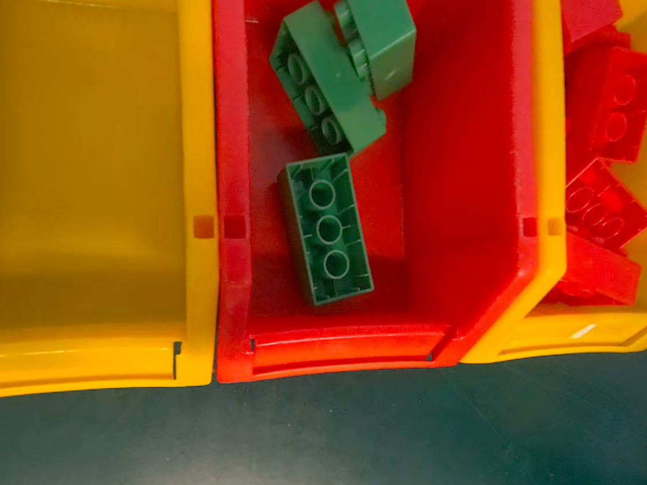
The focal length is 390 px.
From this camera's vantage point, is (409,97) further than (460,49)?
Yes

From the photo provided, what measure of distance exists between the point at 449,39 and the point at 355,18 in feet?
0.167

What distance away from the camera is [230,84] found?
12.5 cm

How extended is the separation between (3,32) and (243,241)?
0.525ft

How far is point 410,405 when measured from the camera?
226 mm

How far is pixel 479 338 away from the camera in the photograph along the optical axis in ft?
0.599

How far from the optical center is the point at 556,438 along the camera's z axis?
257 mm

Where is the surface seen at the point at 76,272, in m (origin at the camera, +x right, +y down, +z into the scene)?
(-0.119, 0.014, 0.172)

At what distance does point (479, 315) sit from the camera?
17.2cm

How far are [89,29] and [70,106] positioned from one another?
3.6 cm

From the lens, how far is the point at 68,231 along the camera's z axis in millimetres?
173

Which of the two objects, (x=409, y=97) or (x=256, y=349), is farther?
(x=409, y=97)

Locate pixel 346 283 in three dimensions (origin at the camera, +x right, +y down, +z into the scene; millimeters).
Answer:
(10, 21, 198)

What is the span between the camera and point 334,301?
0.682ft

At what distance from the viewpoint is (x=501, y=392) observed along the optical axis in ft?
0.807

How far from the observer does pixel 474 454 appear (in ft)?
0.777

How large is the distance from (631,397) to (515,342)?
14.1 centimetres

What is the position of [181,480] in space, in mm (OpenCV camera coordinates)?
(-73, 115, 182)

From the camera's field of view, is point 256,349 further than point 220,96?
Yes

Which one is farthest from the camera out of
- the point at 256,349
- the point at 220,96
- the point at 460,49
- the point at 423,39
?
the point at 423,39

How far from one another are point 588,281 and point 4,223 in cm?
26.8

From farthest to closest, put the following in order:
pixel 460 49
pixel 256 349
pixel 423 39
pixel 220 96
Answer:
1. pixel 423 39
2. pixel 460 49
3. pixel 256 349
4. pixel 220 96

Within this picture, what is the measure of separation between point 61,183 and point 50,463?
126 millimetres
